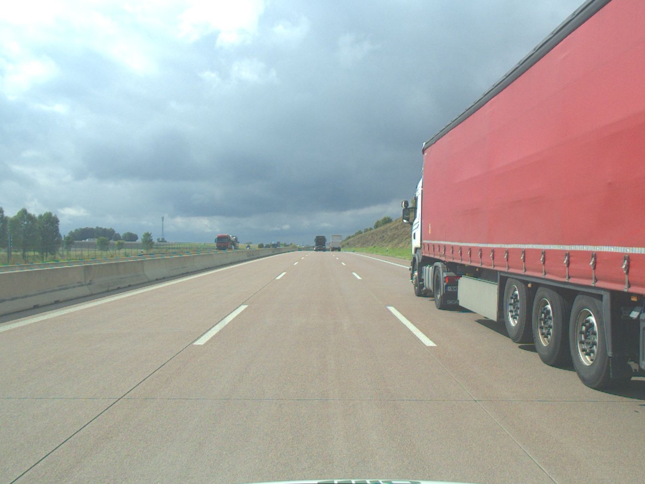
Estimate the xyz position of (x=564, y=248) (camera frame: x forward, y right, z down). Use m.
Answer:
(7.62, 2.86, 0.07)

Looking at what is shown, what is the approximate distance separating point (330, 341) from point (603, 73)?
5418 mm

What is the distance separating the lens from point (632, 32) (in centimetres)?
605

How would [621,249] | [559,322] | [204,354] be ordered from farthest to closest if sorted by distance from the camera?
[204,354] > [559,322] > [621,249]

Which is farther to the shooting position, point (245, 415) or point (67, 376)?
point (67, 376)

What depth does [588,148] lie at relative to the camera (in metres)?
6.97

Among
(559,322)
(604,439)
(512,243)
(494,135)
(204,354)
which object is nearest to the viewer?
(604,439)

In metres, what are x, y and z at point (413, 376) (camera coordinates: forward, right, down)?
(7.50, 1.04, 1.48)

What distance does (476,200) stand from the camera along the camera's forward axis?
38.9 feet

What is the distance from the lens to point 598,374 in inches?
271

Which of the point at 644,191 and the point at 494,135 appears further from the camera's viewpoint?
the point at 494,135

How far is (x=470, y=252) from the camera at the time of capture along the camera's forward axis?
12.4 meters

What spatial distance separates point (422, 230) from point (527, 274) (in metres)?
9.20

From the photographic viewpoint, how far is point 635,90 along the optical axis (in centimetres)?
599

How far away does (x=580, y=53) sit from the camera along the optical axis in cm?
732

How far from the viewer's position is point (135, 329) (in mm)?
11378

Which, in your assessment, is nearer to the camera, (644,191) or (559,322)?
(644,191)

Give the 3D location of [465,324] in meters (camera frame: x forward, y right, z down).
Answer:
(12.23, 2.69, 1.49)

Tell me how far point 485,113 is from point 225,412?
7540mm

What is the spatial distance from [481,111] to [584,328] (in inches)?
212

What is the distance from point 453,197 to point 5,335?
866 cm

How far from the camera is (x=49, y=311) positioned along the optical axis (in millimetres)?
14146

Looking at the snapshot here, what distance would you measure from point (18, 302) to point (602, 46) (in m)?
12.3
